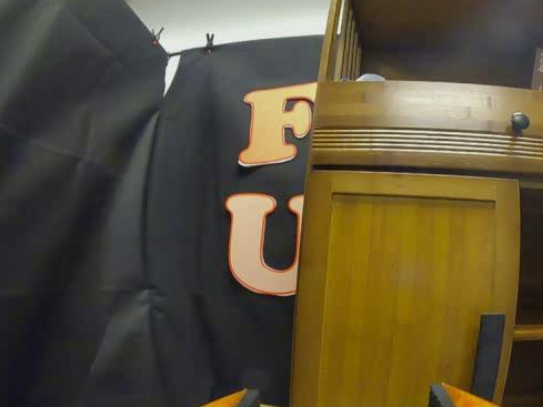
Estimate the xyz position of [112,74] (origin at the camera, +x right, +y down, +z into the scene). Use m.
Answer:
(-0.498, -0.443, 0.943)

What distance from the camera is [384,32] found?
2.743ft

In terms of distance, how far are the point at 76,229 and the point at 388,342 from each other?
0.792m

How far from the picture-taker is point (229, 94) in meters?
1.181

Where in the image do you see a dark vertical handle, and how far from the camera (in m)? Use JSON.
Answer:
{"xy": [490, 358], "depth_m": 0.318}

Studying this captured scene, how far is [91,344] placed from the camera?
810 millimetres

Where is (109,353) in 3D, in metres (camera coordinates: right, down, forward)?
(-0.479, 0.453, 0.846)

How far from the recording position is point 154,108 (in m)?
1.154

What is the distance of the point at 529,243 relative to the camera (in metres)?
0.615

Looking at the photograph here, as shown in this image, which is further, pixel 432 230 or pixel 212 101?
pixel 212 101

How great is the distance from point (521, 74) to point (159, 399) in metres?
1.564

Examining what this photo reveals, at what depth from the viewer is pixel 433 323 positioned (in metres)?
0.383

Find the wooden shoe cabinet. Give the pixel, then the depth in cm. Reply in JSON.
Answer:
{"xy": [490, 150], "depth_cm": 40.6}

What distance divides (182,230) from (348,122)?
761mm

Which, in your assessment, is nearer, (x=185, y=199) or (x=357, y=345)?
(x=357, y=345)

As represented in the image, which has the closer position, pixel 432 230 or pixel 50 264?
pixel 432 230

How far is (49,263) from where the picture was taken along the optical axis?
0.730 metres

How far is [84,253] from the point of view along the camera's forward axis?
0.847m

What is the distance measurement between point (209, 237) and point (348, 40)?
2.427 feet
